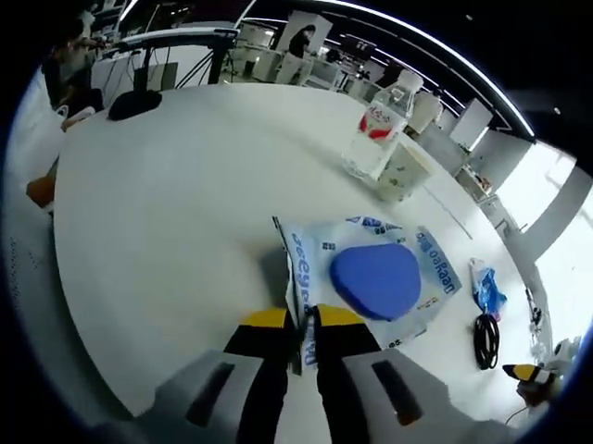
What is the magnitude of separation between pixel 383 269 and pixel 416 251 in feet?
0.243

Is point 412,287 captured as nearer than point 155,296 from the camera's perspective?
No

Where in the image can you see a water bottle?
(375, 129)

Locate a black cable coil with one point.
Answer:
(484,340)

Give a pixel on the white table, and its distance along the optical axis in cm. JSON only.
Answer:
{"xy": [167, 203], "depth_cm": 13.7}

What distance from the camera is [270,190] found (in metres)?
0.194

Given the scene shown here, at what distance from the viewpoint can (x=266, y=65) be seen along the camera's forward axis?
3.042m

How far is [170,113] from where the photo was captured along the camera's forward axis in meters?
0.225

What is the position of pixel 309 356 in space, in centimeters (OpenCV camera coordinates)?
(0.4, 8.2, 9.7)

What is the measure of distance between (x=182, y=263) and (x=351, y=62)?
378.5 centimetres

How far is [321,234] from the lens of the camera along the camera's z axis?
162 mm

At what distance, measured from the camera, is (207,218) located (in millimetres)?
146

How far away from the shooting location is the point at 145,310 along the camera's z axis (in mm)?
84

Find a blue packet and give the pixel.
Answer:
[486, 289]

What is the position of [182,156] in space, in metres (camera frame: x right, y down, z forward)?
(-0.132, -0.070, 0.178)

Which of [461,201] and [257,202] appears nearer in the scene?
[257,202]

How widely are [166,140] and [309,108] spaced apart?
36.0cm

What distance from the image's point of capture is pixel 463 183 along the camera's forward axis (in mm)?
2608

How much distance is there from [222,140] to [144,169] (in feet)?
0.357

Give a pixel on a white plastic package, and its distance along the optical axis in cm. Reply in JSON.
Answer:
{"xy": [314, 261], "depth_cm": 14.4}

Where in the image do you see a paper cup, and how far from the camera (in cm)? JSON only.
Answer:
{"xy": [403, 171], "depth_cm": 22.5}

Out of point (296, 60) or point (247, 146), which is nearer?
point (247, 146)

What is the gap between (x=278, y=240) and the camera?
160 mm
